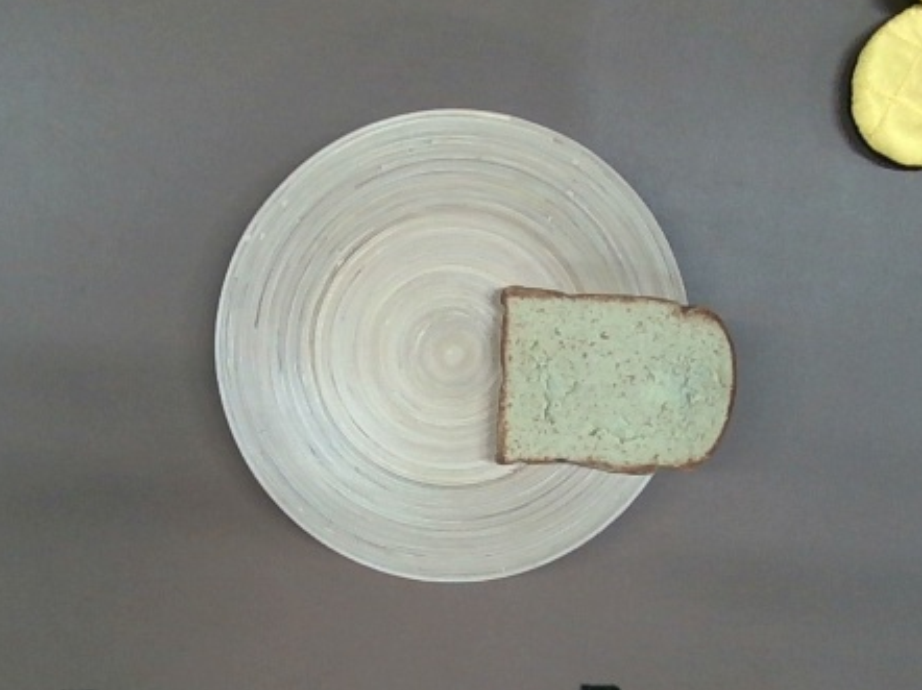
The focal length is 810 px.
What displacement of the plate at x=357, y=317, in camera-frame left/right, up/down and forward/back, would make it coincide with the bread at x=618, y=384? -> right by 0.162 m, then down by 0.045 m, then back by 0.037 m
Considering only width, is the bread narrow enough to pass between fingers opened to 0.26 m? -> yes
